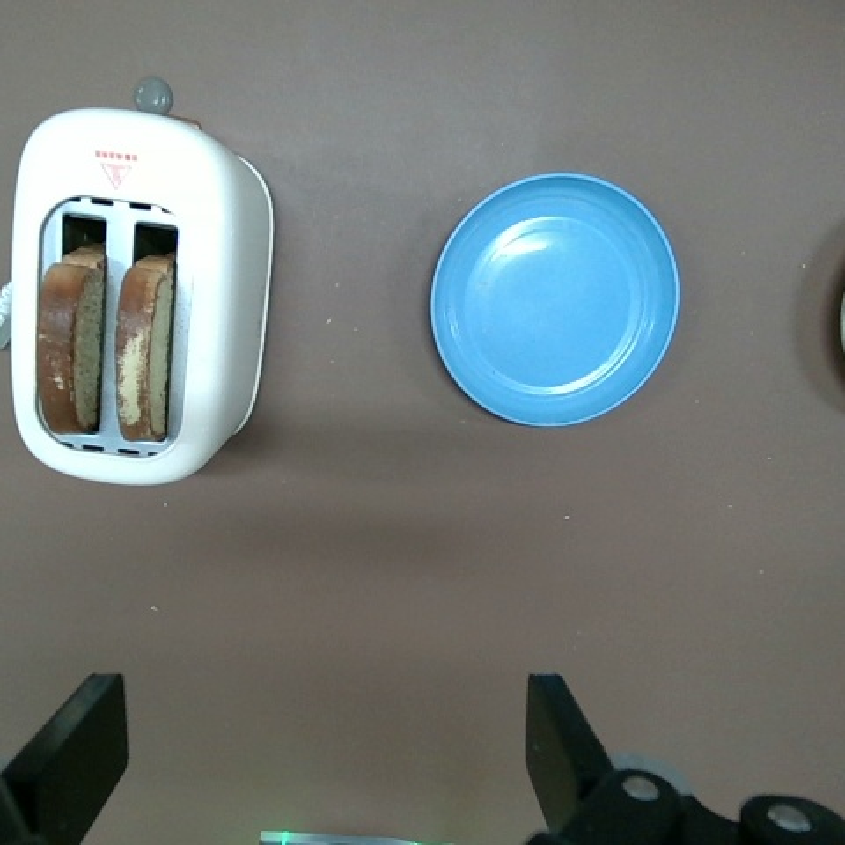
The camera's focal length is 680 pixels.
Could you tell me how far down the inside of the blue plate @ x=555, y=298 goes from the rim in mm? 14
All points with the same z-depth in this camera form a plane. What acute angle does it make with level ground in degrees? 13
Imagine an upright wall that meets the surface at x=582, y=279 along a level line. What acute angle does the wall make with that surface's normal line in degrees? 1
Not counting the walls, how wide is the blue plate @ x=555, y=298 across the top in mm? 185
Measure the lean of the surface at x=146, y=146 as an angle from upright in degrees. 83
